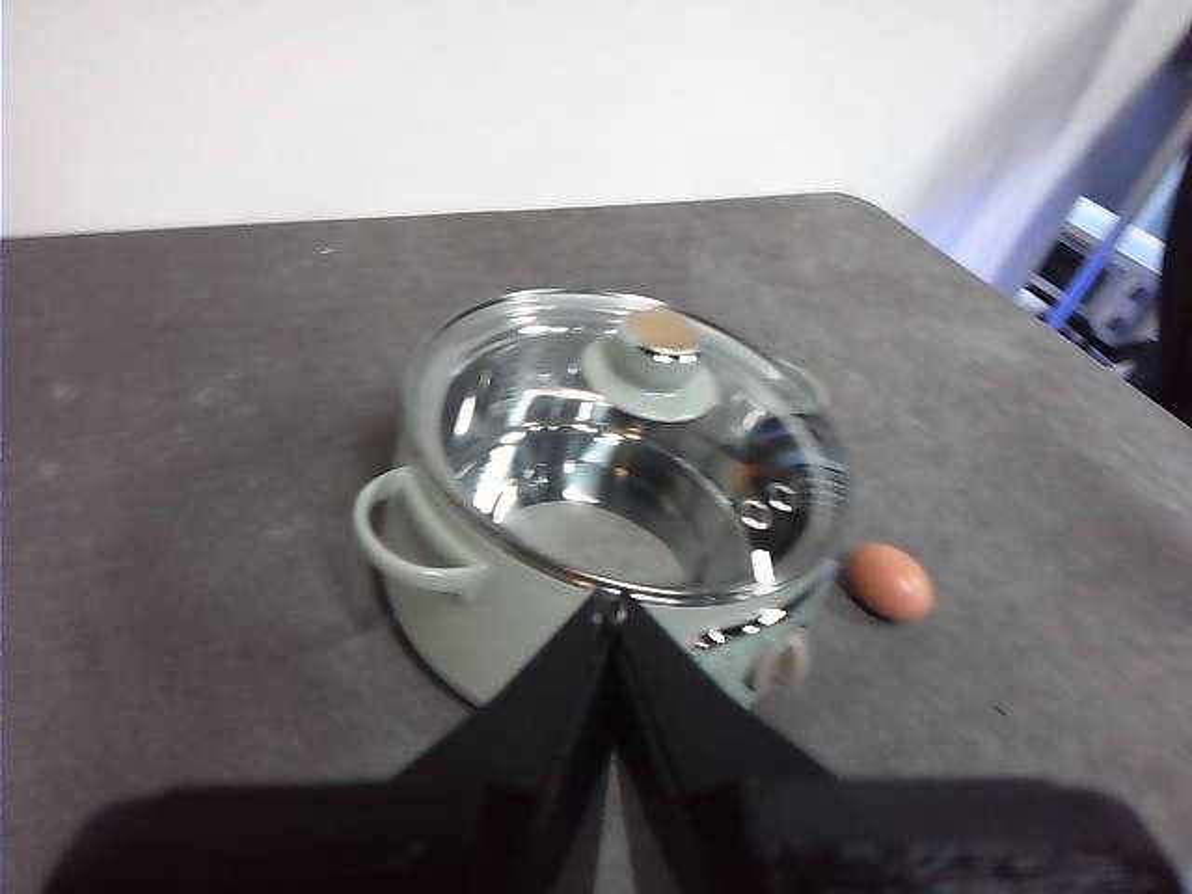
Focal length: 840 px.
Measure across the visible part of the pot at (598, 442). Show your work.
Physical size ≈ 24.9 cm
Opposite edges: (358, 496), (844, 496)
Size in the image = 844 − 358 = 486 px
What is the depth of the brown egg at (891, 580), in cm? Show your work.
Physical size ≈ 4.5 cm
Opposite edges: (875, 613), (905, 553)
Size in the image = √((905 − 875)² + (613 − 553)²) = 67 px
Distance from the camera = focal length × physical size / size in the image = 840 × 4.5 / 67 = 56.4 cm
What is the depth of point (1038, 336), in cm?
95.6
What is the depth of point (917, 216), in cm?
131.9
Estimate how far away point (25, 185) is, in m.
0.65
